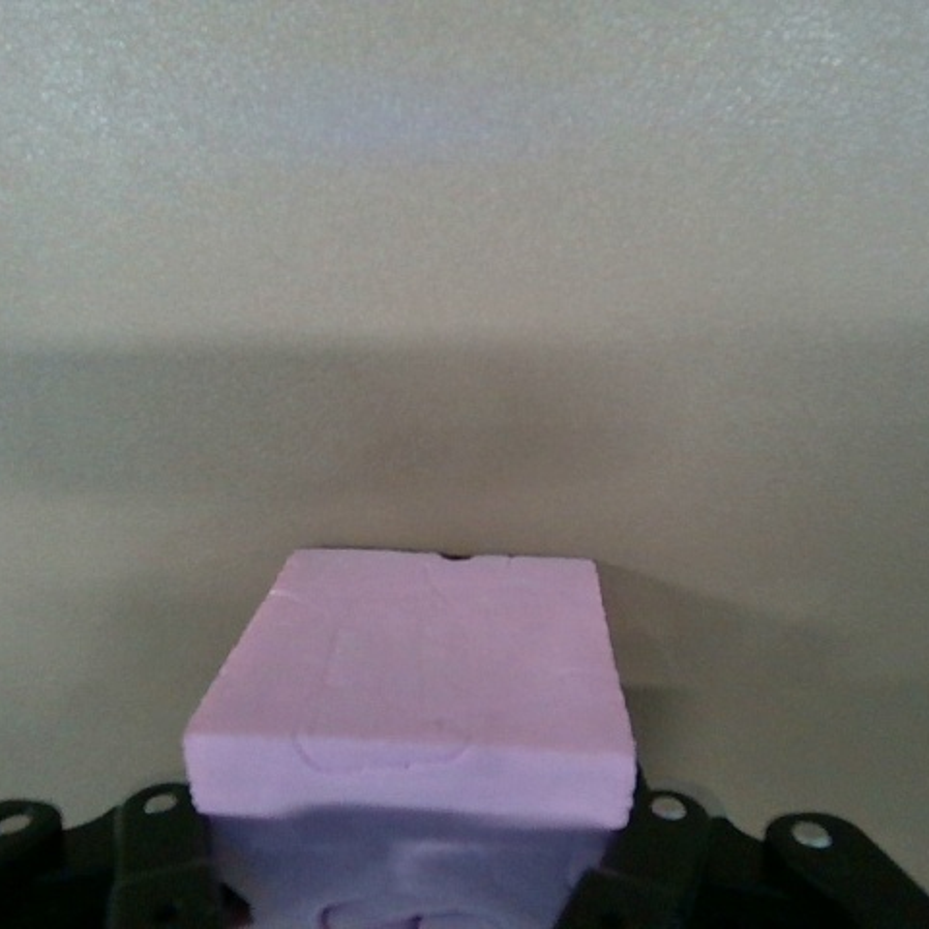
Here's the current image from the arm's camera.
What does the pink block near x=393, y=678 measure across, in centimetres? No need to be exact. Format: JSON
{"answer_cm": 6}
If I'm looking through this camera, how far away is the pink block near x=393, y=678, in centimetres? No need to be exact. Format: JSON
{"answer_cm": 12}
